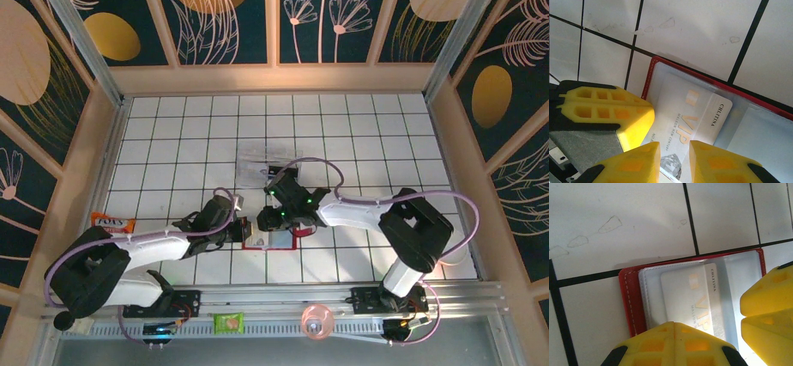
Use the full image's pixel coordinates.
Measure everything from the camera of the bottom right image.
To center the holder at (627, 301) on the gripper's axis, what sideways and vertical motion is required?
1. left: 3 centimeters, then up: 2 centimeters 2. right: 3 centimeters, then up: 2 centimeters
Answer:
1
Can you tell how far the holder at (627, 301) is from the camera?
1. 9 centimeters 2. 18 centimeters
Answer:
1
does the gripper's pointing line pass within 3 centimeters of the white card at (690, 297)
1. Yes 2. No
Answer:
1
